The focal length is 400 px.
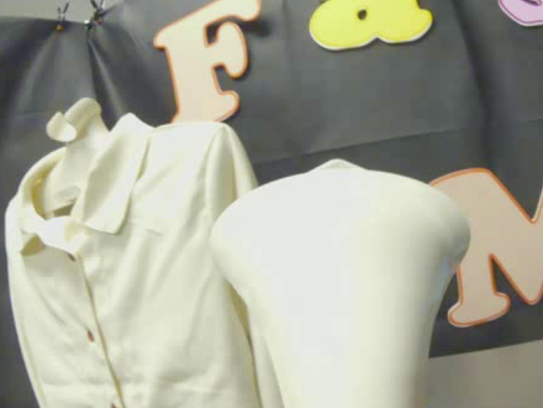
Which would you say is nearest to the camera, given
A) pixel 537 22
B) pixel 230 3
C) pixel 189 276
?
pixel 189 276

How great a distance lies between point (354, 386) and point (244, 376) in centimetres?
28.5

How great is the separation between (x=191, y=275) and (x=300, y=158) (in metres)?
0.438

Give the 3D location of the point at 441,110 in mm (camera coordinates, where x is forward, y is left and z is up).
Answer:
(650, -293, 199)

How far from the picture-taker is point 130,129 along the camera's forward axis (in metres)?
0.435

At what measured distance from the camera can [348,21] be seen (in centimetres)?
71.9

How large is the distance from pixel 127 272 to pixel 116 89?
28.86 inches

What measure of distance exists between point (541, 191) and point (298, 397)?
66.9cm

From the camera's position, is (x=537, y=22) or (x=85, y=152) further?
(x=537, y=22)

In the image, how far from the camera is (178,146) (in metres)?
0.405

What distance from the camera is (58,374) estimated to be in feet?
1.408

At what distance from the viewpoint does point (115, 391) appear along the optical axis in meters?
0.393

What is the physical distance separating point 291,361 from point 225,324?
0.859ft

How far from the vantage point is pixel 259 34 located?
2.595ft

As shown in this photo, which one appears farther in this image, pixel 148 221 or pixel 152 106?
pixel 152 106

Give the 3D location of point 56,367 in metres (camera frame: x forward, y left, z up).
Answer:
(0.431, 0.307, -0.231)

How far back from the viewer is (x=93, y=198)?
0.412 metres

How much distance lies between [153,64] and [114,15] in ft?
1.003

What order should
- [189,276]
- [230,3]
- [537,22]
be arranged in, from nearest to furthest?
[189,276] → [537,22] → [230,3]

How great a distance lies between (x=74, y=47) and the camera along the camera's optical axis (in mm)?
928

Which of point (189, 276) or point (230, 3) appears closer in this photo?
point (189, 276)

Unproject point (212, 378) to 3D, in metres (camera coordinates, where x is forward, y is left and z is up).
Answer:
(0.349, 0.066, -0.189)

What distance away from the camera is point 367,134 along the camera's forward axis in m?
0.700
